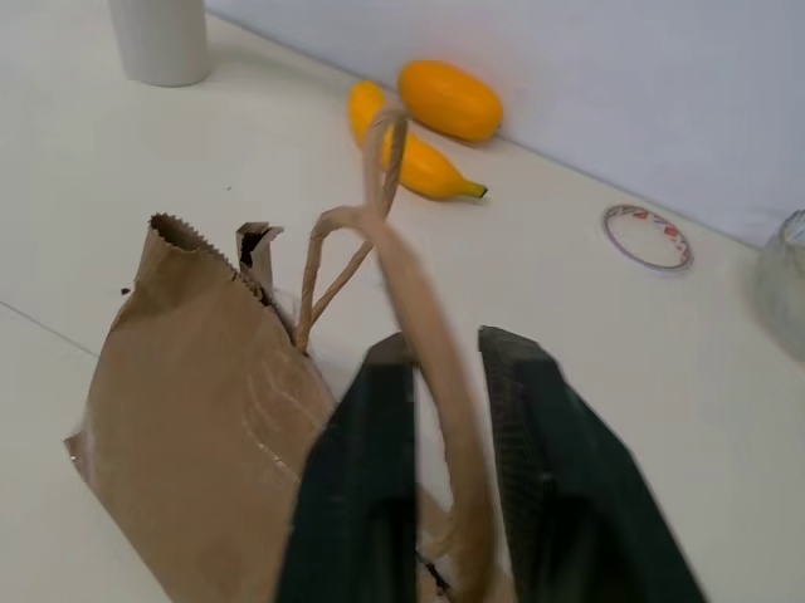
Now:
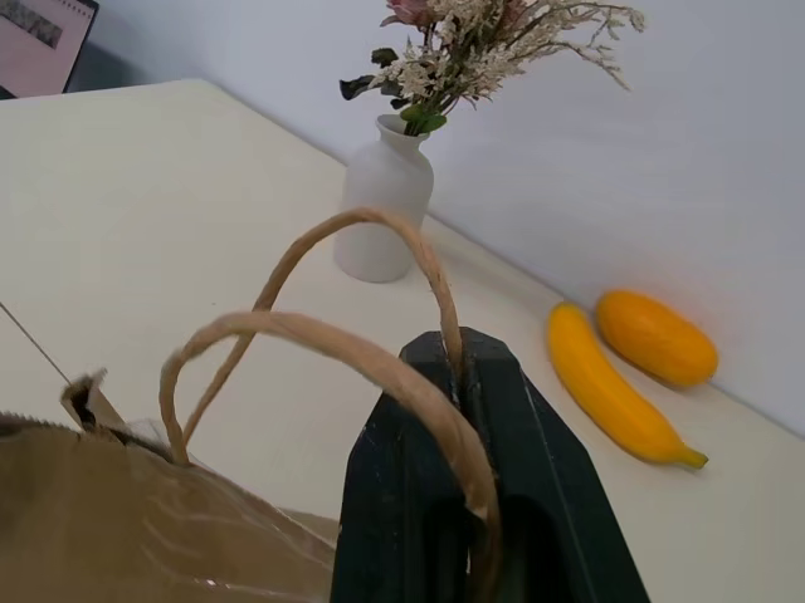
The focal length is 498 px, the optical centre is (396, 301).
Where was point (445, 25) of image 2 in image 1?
out of view
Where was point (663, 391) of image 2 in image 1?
[460, 148]
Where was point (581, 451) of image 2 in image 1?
on the gripper
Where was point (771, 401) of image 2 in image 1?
[554, 143]
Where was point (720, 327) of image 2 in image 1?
[504, 80]
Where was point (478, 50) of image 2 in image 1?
out of view
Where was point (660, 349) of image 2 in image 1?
[451, 107]
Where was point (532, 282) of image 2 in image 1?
[341, 73]
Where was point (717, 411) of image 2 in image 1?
[509, 158]
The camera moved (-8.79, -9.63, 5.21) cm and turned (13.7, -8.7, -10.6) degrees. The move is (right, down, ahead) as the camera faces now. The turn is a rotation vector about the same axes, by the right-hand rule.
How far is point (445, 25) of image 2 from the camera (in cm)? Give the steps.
Same point in image 1: out of view, so can't triangulate
Depth by eye ≈ 29.9 cm
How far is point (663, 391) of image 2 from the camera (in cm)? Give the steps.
Same point in image 1: (460, 148)
Lens distortion: small
Corrected for the turn = (460, 148) rotated by (-13.7, 8.7, 10.6) degrees = (551, 289)
Parallax in x = 551 − 663 = -112 px
Pixels from centre = 551 − 396 = 155 px
Depth = (focal length × move right − pixels from centre × move ahead) / parallax = (498 × (-8.79) − 155 × 5.21) / (-112) = (-4377.42 − 807.55) / (-112) = -5184.97 / (-112) = 46.3 cm
